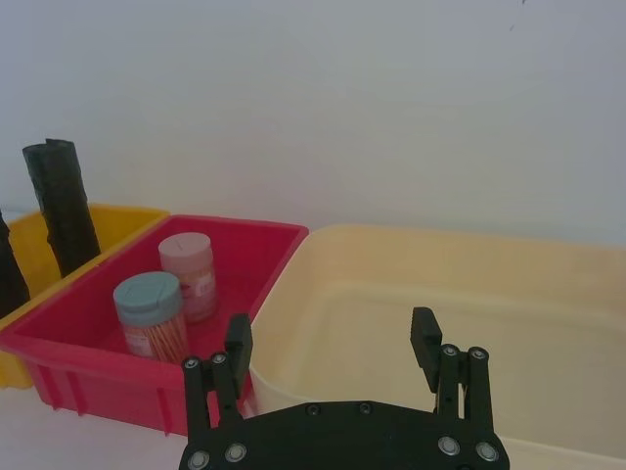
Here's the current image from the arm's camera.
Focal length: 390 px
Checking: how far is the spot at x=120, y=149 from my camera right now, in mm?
578
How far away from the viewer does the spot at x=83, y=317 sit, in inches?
13.5
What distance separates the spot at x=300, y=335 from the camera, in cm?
37.4
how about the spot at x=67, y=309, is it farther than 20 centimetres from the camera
Yes.
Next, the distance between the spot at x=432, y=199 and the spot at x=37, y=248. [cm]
51.0
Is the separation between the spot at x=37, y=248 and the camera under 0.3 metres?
No.
